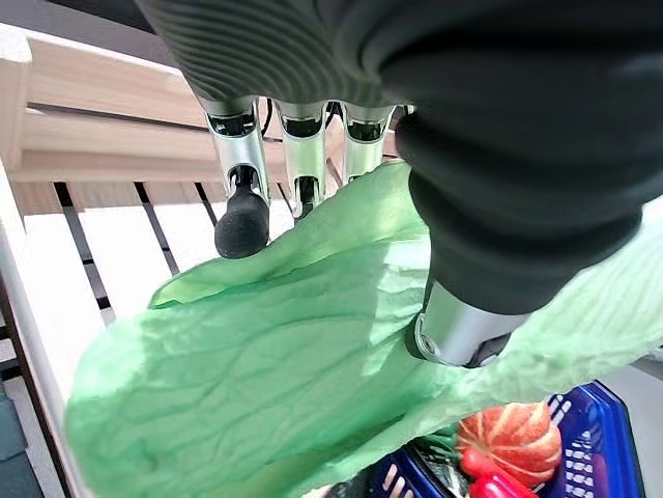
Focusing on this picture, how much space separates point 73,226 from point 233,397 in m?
0.33

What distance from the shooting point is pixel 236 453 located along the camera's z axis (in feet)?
0.35

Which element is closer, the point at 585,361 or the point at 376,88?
the point at 376,88

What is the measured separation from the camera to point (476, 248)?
62 mm

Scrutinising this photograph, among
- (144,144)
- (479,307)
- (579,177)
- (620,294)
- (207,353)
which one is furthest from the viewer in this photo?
(144,144)

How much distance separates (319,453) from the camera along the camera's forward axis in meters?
0.11

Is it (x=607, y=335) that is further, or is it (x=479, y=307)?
(x=607, y=335)

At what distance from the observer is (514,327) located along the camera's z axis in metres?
0.08

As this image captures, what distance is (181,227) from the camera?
401 millimetres

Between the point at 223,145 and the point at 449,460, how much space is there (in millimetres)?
610

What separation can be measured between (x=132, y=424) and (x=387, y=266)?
3.87 inches

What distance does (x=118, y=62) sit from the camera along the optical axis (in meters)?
0.26

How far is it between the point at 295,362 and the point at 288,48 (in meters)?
0.09

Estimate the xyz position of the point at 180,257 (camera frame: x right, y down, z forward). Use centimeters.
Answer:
(-18.3, -1.4, 38.4)

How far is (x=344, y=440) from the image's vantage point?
11.6cm

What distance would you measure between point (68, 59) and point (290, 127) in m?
0.24

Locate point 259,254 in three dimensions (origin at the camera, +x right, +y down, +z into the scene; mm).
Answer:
(-28, -5, 117)

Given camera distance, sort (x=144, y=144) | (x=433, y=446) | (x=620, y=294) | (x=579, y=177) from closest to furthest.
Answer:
(x=579, y=177) < (x=620, y=294) < (x=144, y=144) < (x=433, y=446)

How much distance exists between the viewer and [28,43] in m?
0.21

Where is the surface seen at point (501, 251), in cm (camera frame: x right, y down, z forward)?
(3.0, -0.3, 5.9)

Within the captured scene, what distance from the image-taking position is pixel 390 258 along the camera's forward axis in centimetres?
12.6

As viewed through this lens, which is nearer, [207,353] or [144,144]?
[207,353]

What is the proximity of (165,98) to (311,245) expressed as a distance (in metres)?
0.29
